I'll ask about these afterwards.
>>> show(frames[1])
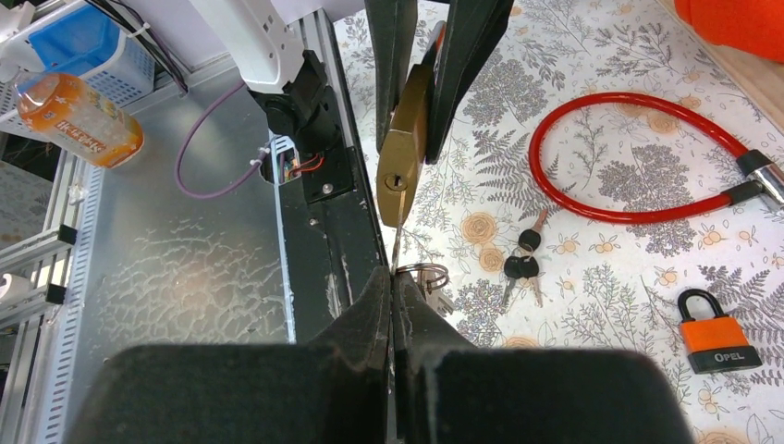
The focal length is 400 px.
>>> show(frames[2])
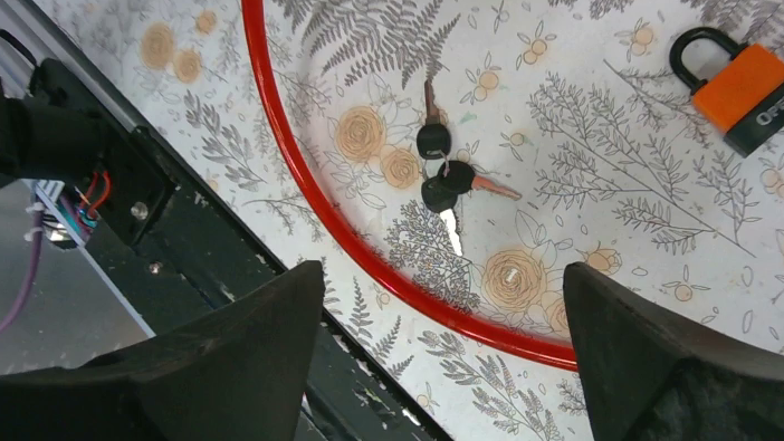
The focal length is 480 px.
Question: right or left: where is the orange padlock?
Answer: right

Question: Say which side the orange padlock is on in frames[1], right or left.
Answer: right

